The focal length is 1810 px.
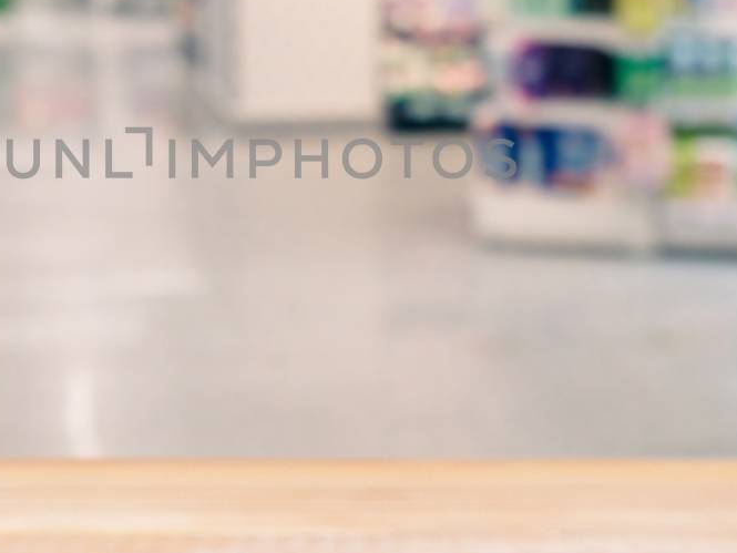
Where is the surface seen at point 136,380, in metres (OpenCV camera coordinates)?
(-0.57, 0.26, 4.47)

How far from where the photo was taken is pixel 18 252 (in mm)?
6254

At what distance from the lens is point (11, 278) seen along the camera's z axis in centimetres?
577

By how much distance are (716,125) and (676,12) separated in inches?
20.5

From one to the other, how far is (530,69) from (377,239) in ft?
2.70

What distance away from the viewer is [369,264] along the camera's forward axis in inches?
239

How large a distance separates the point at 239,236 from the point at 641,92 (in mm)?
1525

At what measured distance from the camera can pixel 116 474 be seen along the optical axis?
1399 millimetres

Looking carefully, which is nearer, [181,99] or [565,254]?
[565,254]

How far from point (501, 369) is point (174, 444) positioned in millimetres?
1048

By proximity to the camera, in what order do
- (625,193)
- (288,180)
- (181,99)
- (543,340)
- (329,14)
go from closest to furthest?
(543,340)
(625,193)
(288,180)
(329,14)
(181,99)

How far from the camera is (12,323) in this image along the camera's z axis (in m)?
5.11

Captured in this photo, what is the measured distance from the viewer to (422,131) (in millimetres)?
9943

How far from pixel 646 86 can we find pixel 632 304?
3.50 ft

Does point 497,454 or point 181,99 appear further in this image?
point 181,99

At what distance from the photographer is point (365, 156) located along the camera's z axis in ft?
28.8

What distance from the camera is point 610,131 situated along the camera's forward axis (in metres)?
6.42

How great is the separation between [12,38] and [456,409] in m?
15.3

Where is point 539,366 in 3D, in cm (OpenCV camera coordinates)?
(43, 23, 468)

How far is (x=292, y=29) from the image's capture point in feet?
32.2

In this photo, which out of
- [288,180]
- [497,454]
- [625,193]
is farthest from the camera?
[288,180]

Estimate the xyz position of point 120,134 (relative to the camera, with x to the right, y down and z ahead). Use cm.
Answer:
(-132, -75, 955)

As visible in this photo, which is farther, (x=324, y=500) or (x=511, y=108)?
(x=511, y=108)
